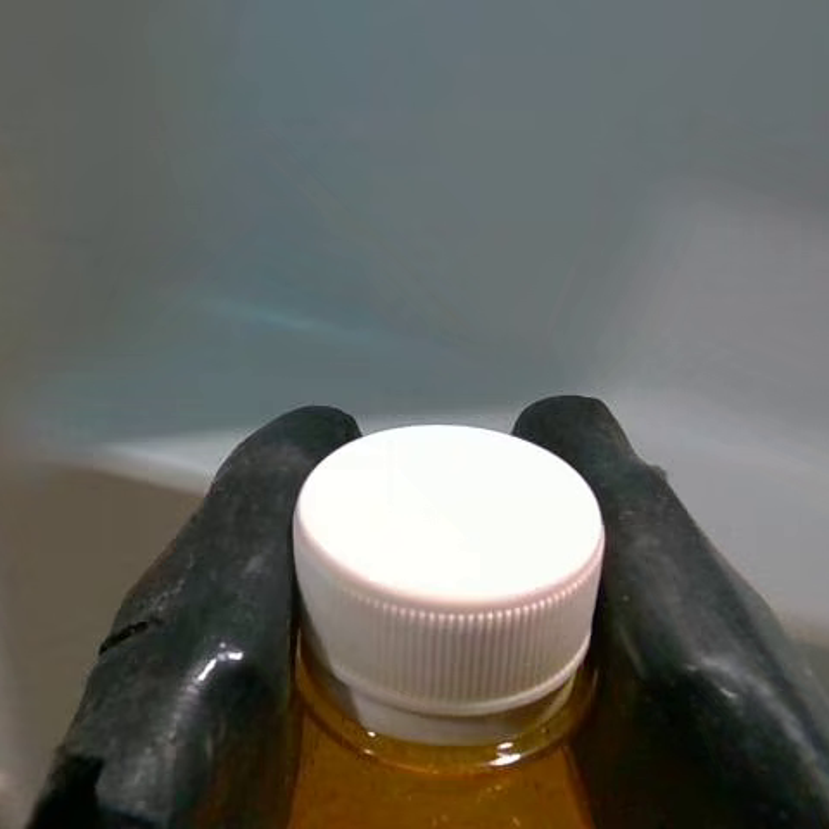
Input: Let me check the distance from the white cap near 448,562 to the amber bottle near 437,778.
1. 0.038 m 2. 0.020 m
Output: 2.
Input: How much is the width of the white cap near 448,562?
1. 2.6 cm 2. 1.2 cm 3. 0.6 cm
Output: 1.
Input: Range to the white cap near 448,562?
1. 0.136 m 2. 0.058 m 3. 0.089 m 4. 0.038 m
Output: 2.
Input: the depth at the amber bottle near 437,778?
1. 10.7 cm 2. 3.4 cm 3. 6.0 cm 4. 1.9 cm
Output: 3.
